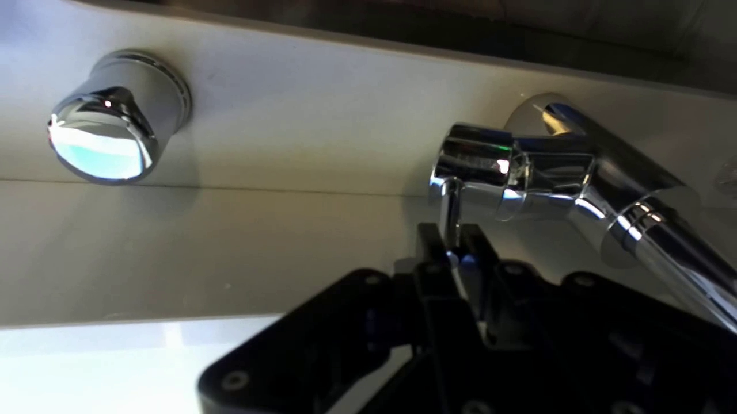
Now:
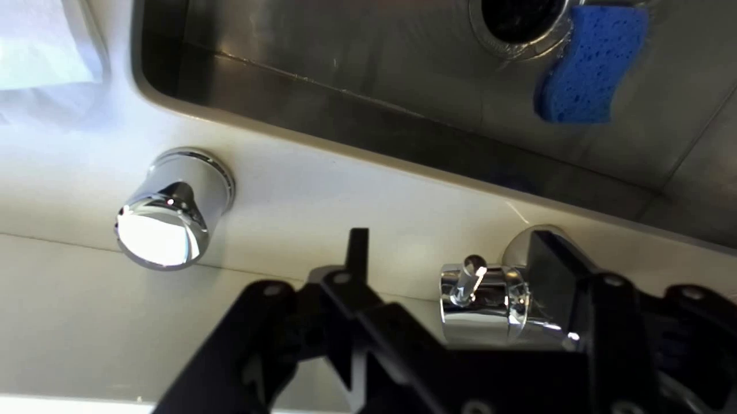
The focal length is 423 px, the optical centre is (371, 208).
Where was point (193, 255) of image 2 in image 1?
[147, 165]
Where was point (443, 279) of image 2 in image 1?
[433, 161]
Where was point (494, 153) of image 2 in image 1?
[485, 33]
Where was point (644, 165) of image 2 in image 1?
[655, 25]
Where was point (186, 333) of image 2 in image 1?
[166, 253]
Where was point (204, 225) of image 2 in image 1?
[150, 130]
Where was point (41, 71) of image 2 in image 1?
out of view
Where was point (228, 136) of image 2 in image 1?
[166, 31]
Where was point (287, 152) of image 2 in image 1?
[237, 42]
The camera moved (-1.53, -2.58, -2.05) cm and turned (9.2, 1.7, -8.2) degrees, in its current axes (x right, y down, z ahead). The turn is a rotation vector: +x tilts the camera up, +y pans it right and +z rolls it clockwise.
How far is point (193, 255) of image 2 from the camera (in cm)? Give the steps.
Same point in image 1: (147, 165)
Lens distortion: small
Corrected for the turn = (147, 165) rotated by (-9.2, -1.7, 8.2) degrees = (137, 200)
Parallax in x = 137 − 193 = -56 px
Pixels from centre = 137 − 371 = -234 px
Depth = (focal length × move right − pixels from centre × move ahead) ÷ parallax = (423 × (-1.53) − (-234) × (-2.05)) ÷ (-56) = (-647.19 − 479.7) ÷ (-56) = -1126.89 ÷ (-56) = 20.1 cm
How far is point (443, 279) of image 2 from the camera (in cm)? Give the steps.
Same point in image 1: (433, 161)
Lens distortion: small
Corrected for the turn = (433, 161) rotated by (-9.2, -1.7, 8.2) degrees = (421, 237)
Parallax in y = 237 − 279 = -42 px
Pixels from centre = 237 − 208 = 29 px
Depth = (focal length × move down − pixels from centre × move ahead) ÷ parallax = (423 × (-2.58) − 29 × (-2.05)) ÷ (-42) = (-1091.34 − (-59.45)) ÷ (-42) = -1031.89 ÷ (-42) = 24.6 cm
